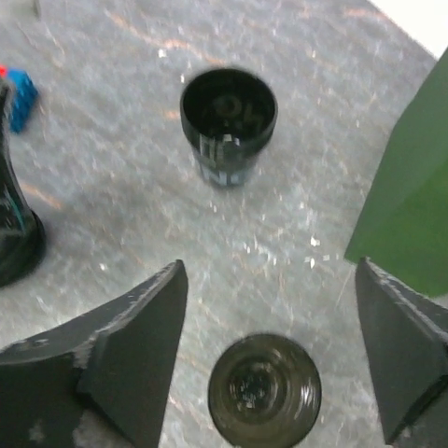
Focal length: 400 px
How far should the jaws open to grab the black cup at 229,103? About 3.5 inches.
Find the depth of the black cup at 229,103. About 16.6 inches.
